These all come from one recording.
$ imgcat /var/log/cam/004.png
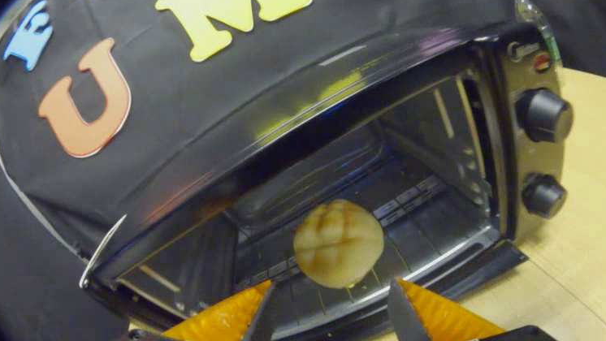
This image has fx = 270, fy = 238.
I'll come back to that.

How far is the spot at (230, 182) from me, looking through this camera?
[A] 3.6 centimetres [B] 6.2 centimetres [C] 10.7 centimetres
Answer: C
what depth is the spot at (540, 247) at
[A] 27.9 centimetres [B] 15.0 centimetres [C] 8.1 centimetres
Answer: B
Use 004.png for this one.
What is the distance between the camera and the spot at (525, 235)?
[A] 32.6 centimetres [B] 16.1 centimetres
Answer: B
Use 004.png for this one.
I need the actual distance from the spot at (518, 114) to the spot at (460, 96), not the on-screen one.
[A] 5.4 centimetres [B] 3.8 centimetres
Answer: B
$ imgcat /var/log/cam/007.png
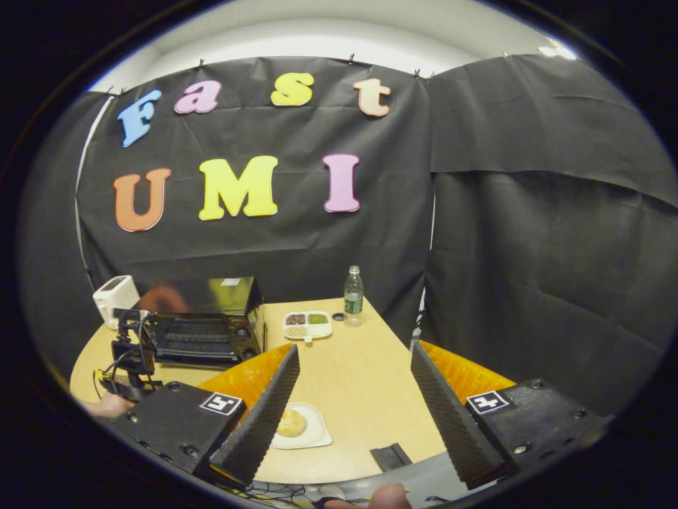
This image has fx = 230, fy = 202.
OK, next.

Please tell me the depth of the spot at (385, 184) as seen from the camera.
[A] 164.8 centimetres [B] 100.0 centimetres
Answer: B
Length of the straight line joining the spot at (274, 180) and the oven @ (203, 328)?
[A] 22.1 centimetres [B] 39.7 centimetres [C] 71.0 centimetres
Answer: C
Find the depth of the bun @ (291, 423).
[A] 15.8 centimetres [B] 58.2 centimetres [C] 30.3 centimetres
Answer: C
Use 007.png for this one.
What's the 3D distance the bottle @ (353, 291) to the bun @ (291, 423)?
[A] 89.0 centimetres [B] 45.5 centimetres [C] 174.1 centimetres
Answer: B
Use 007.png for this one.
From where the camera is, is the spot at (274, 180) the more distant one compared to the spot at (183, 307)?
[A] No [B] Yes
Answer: B
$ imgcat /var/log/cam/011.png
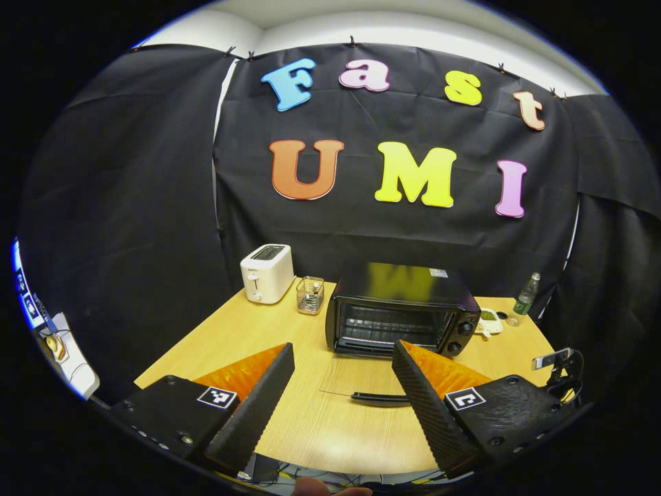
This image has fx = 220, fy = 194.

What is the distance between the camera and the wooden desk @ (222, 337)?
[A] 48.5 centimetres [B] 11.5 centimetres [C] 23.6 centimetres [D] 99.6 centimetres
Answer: A
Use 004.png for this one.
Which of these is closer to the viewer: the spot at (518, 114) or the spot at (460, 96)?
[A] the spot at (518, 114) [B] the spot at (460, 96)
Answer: A
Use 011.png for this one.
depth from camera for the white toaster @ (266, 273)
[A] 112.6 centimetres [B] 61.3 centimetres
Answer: B
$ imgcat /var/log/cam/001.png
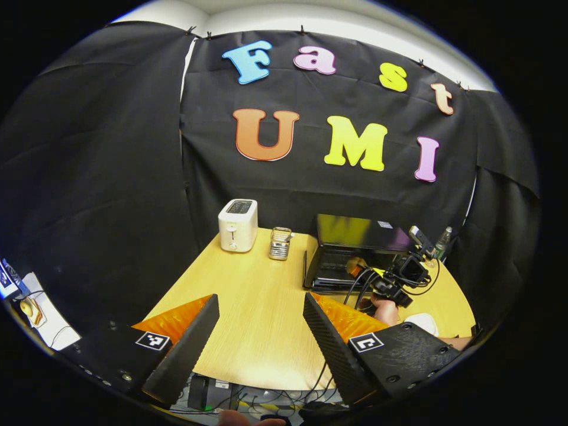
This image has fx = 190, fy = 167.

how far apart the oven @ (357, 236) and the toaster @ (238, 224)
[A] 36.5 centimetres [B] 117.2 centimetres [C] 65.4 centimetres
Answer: A
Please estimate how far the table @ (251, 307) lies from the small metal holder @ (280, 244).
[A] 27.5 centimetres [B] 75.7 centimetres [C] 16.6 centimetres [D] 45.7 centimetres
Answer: A
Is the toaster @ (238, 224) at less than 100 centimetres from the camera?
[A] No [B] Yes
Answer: B
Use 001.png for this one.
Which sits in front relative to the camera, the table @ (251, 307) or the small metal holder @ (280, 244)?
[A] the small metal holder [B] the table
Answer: B
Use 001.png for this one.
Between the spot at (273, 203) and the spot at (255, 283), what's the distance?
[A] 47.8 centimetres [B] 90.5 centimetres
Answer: A
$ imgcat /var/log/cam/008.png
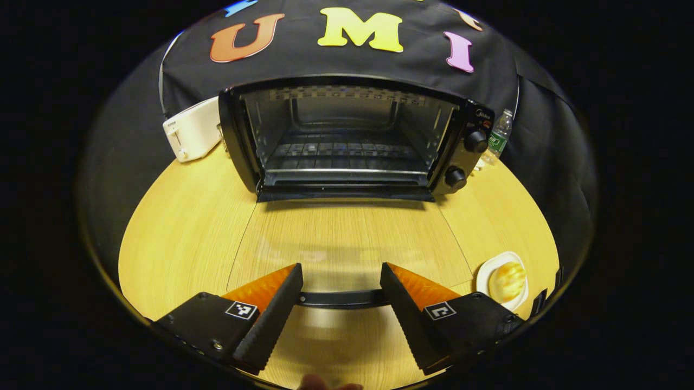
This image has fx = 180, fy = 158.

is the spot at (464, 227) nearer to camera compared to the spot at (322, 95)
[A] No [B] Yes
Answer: A
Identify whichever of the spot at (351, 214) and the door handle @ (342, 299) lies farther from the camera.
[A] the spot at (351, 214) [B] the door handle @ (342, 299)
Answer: A
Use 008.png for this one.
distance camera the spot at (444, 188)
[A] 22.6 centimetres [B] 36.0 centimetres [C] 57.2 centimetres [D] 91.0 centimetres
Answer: A
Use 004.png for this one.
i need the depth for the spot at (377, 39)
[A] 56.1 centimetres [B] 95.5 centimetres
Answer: A
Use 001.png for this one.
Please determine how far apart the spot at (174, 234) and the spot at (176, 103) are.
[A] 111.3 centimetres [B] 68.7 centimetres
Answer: B
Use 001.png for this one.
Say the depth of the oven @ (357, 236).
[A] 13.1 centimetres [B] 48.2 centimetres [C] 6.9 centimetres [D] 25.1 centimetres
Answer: B
